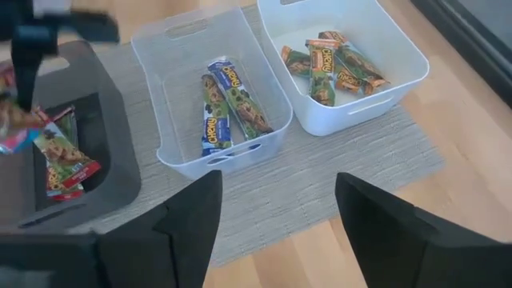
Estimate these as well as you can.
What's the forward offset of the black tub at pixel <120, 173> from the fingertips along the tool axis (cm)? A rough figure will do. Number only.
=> 14
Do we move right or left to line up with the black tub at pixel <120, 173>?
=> left
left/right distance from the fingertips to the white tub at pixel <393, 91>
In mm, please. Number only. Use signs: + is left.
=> -130
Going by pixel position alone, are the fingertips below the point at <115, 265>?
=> no
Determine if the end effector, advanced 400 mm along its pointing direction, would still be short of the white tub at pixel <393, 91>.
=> no
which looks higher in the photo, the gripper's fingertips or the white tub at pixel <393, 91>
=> the white tub at pixel <393, 91>
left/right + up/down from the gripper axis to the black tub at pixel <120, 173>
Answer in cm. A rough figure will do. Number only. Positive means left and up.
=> 15, -7
